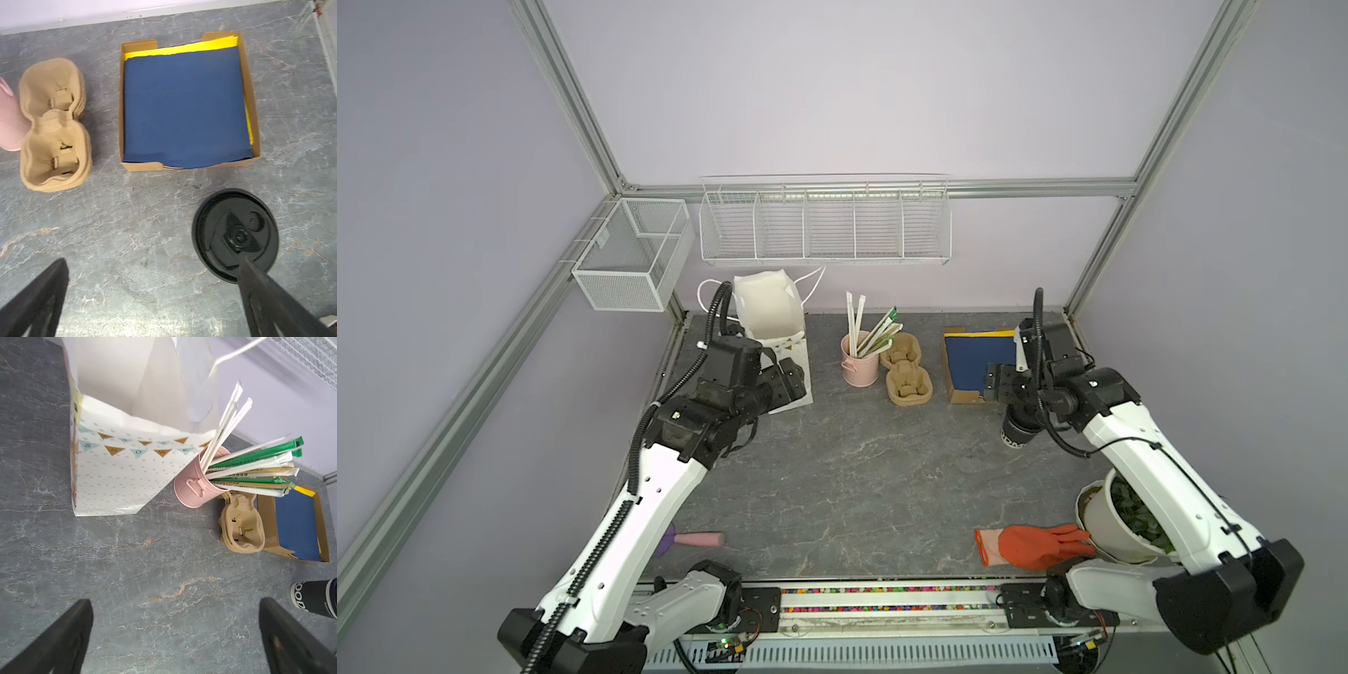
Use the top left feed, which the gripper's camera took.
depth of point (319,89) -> It's 36.5 cm away.
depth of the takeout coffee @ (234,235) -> It's 19.6 cm away.
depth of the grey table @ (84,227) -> It's 31.5 cm away.
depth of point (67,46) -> It's 38.7 cm away.
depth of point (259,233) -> It's 19.9 cm away.
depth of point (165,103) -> It's 32.0 cm away.
